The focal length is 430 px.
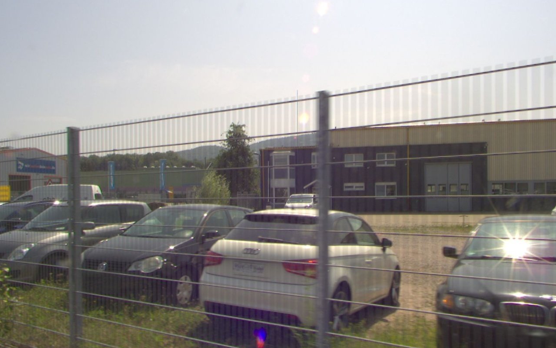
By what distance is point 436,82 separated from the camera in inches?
90.2

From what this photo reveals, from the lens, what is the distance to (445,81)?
2.29 metres

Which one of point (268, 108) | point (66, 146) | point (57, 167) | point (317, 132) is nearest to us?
point (317, 132)

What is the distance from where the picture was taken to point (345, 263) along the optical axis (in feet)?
15.3

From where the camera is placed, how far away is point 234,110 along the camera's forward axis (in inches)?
116

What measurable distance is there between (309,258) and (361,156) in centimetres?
4050

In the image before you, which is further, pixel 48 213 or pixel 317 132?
pixel 48 213

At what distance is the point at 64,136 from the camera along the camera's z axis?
4.00 meters

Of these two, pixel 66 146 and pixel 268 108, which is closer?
pixel 268 108

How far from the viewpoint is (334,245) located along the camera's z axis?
2621 millimetres

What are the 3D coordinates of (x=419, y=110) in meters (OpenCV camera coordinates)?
(0.77, -0.33, 2.35)

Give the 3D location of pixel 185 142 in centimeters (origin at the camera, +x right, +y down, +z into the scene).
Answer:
(-69, -22, 320)

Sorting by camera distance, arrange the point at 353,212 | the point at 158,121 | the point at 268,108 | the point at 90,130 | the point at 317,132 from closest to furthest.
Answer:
the point at 353,212, the point at 317,132, the point at 268,108, the point at 158,121, the point at 90,130

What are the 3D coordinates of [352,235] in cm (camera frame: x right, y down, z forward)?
(43, 35, 250)

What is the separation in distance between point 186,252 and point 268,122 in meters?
1.14

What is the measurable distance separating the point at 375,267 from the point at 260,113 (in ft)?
11.2

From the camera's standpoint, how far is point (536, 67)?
205cm

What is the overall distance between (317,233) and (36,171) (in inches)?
2938

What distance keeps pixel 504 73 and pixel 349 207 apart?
103cm

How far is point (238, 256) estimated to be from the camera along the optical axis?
4.54 meters

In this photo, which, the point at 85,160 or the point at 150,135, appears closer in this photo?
the point at 150,135

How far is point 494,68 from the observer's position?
2139 mm

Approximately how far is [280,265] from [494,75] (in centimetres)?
280
